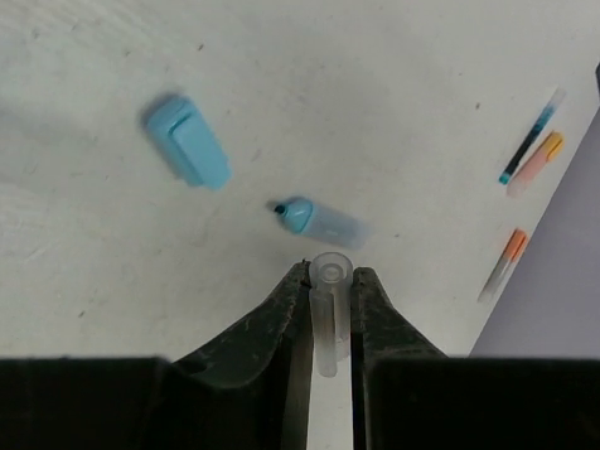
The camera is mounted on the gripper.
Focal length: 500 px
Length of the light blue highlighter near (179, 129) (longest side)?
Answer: 4.6 centimetres.
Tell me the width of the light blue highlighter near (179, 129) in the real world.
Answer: 2.4 centimetres.
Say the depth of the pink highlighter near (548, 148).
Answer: 63.0 centimetres.
